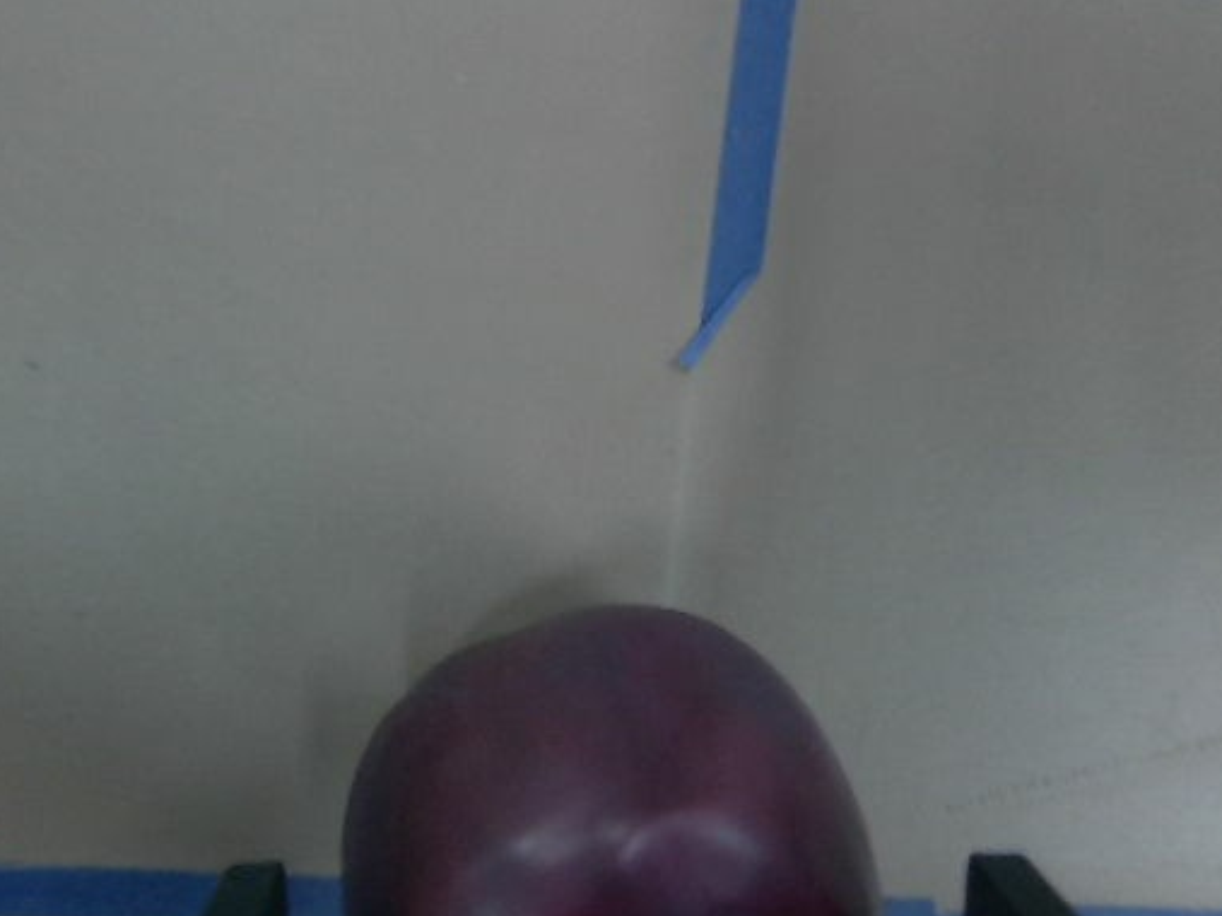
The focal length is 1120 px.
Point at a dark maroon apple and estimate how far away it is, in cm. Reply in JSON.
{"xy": [608, 856], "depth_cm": 14.4}
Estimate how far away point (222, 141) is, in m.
0.182
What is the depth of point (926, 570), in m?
0.205
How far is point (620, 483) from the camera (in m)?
0.196
